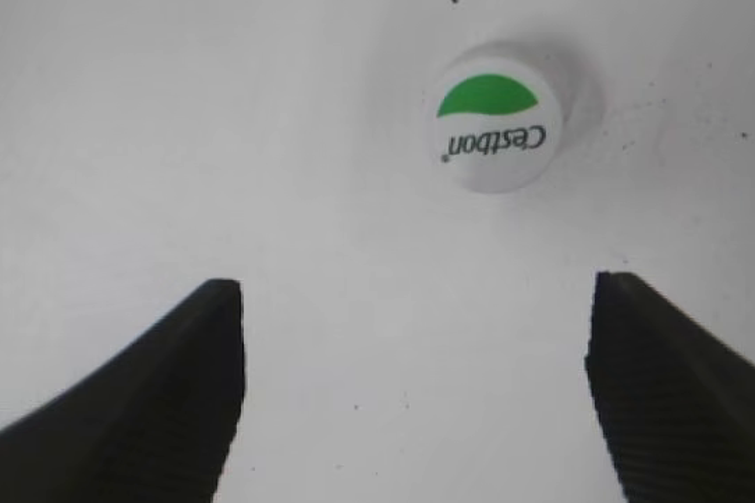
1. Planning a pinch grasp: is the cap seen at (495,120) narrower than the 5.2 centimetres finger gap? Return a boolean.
true
